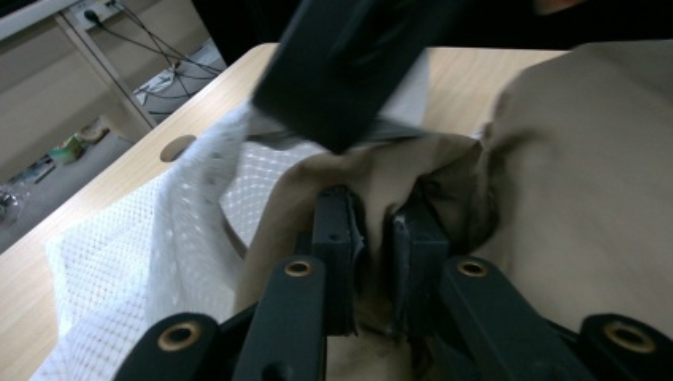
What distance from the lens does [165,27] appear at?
1.443 m

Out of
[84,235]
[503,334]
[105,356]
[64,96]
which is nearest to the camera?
[503,334]

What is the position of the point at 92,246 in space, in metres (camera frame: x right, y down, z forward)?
(-0.234, 0.053, 0.328)

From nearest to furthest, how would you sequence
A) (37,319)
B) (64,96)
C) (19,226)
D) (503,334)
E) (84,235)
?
(503,334)
(37,319)
(84,235)
(64,96)
(19,226)

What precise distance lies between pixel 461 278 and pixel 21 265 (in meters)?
0.442

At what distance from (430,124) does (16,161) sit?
4.962 feet

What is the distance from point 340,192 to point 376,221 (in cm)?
1.4

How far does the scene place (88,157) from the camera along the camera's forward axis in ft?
5.796

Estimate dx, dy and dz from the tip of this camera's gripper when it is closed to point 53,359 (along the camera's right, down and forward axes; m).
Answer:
(-0.222, 0.119, 0.143)

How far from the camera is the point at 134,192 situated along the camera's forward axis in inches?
14.52

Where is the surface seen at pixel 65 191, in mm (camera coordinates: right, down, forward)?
(-1276, 1, 1610)

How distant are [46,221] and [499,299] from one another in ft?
1.576

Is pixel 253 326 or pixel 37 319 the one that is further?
pixel 37 319

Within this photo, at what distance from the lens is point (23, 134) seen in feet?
3.947

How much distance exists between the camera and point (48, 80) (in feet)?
3.951

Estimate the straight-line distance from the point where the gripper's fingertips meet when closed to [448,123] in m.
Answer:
0.237

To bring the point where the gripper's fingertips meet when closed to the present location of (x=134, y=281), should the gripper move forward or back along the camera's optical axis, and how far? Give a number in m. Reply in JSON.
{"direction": "forward", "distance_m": 0.170}

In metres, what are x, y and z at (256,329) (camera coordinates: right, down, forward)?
(-0.013, 0.022, 0.055)

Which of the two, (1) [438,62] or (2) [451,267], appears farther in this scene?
(1) [438,62]

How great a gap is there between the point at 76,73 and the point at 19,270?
123.7cm

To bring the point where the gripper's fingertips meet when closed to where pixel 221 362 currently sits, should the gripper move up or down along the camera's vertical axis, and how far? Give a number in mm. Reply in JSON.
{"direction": "down", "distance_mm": 22}

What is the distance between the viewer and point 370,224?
9.1 cm

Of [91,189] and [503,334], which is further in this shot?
[91,189]

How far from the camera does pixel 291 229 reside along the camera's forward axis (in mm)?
100

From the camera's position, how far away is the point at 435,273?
2.96 inches

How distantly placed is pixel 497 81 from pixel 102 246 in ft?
1.370

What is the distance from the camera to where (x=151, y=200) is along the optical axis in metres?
0.351
